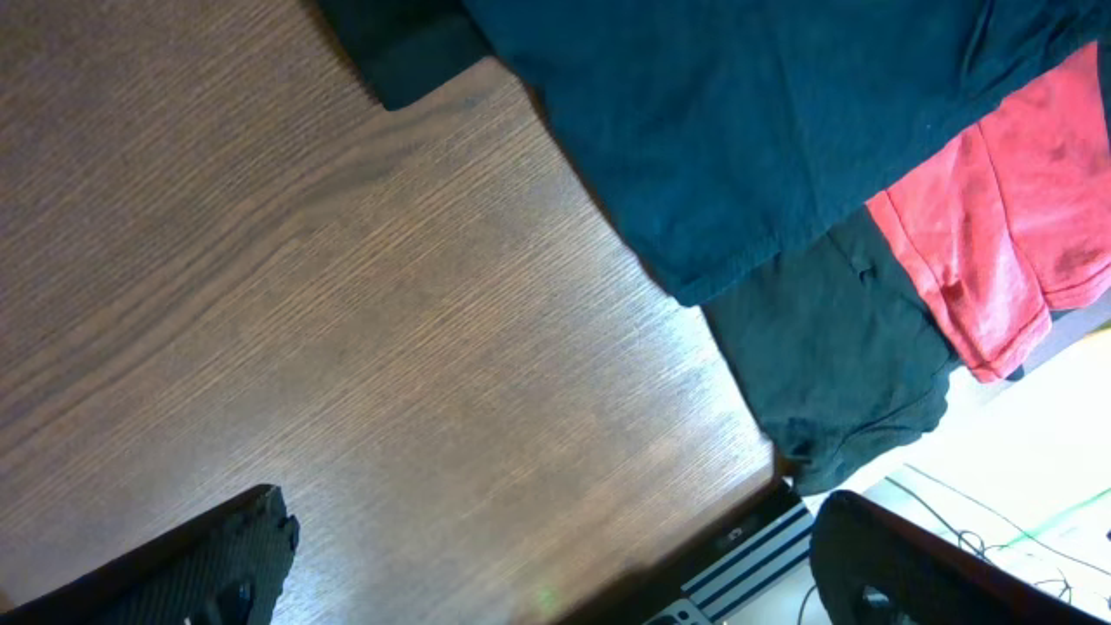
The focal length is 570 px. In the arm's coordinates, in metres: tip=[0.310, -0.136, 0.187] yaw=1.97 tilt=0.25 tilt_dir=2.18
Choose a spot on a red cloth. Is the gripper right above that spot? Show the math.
Red cloth: at (993, 217)
Going straight down, the gripper lands at: (454, 236)
Offset right in the picture ≈ 0.299 m
Offset up in the picture ≈ 0.002 m
Picture right, in the arm's axes = (cos(yaw), sin(yaw)) = (cos(1.97), sin(1.97)) = (-0.389, 0.921)
Picture up, in the arm's axes = (-sin(yaw), cos(yaw)) = (-0.921, -0.389)
Move = offset right × picture right + offset up × picture up = 0.299 × (-0.389, 0.921) + 0.002 × (-0.921, -0.389) = (-0.118, 0.275) m
New position = tip + move = (0.310, -0.136) + (-0.118, 0.275) = (0.192, 0.139) m
Distance to move = √((-0.118)² + 0.275²) = 0.299 m
Lined up (within 0.02 m)? 0.299 ≥ 0.02, so no
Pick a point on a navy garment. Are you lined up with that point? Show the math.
Navy garment: at (747, 111)
Going straight down, the gripper lands at: (454, 236)
Offset right in the picture ≈ 0.135 m
Offset up in the picture ≈ 0.058 m
Picture right, in the arm's axes = (cos(yaw), sin(yaw)) = (cos(1.97), sin(1.97)) = (-0.389, 0.921)
Picture up, in the arm's axes = (-sin(yaw), cos(yaw)) = (-0.921, -0.389)
Move = offset right × picture right + offset up × picture up = 0.135 × (-0.389, 0.921) + 0.058 × (-0.921, -0.389) = (-0.106, 0.102) m
New position = tip + move = (0.310, -0.136) + (-0.106, 0.102) = (0.204, -0.034) m
Distance to move = √((-0.106)² + 0.102²) = 0.147 m
Lined up (within 0.02 m)? 0.147 ≥ 0.02, so no
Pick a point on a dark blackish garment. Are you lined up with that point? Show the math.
Dark blackish garment: at (842, 361)
Going straight down, the gripper lands at: (454, 236)
Offset right in the picture ≈ 0.228 m
Offset up in the picture ≈ -0.087 m
Picture right, in the arm's axes = (cos(yaw), sin(yaw)) = (cos(1.97), sin(1.97)) = (-0.389, 0.921)
Picture up, in the arm's axes = (-sin(yaw), cos(yaw)) = (-0.921, -0.389)
Move = offset right × picture right + offset up × picture up = 0.228 × (-0.389, 0.921) + (-0.087) × (-0.921, -0.389) = (-0.009, 0.244) m
New position = tip + move = (0.310, -0.136) + (-0.009, 0.244) = (0.301, 0.108) m
Distance to move = √((-0.009)² + 0.244²) = 0.244 m
Lined up (within 0.02 m)? 0.244 ≥ 0.02, so no
